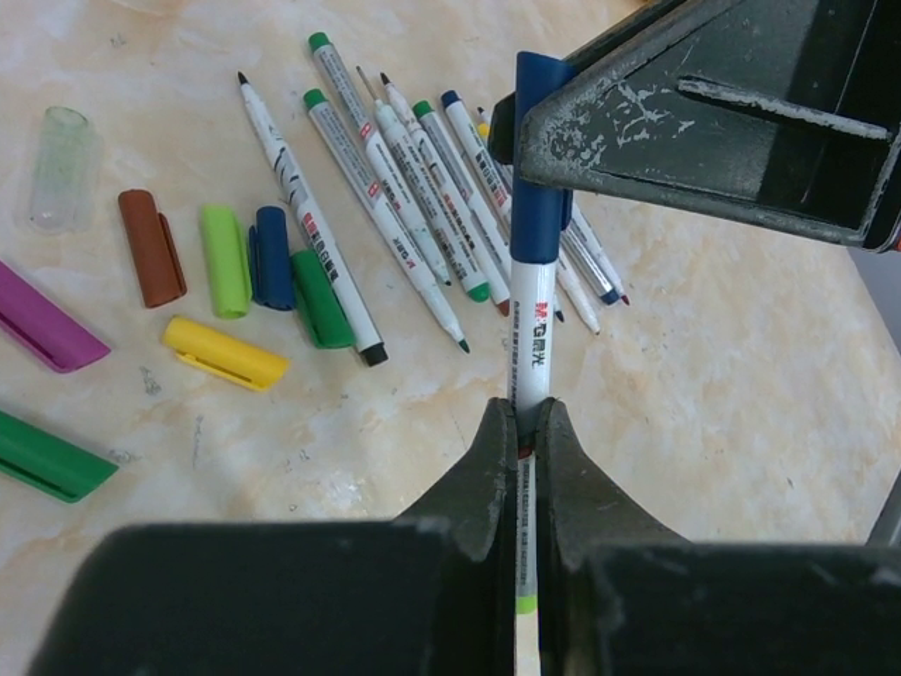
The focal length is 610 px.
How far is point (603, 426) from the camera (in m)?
0.33
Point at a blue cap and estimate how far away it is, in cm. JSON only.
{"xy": [272, 288], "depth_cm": 22.9}
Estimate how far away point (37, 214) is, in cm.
19.1
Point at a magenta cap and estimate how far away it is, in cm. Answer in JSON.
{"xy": [11, 303], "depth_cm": 18.0}
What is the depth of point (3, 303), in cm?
17.9
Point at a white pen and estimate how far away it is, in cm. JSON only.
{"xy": [327, 59], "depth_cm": 27.8}
